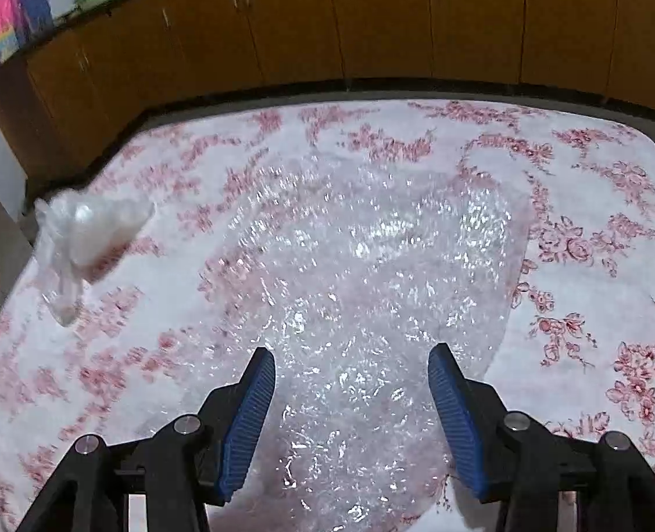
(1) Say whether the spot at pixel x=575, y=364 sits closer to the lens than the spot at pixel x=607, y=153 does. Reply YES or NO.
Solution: YES
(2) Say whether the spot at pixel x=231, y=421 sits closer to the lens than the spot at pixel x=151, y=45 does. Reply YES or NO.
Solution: YES
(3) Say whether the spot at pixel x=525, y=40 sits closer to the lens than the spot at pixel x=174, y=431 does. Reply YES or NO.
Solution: NO
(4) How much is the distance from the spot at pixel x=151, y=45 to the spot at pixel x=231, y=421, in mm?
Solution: 1889 millimeters
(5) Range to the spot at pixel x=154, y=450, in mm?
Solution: 66 millimeters
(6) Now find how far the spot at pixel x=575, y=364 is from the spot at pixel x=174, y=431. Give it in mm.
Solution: 147 millimeters
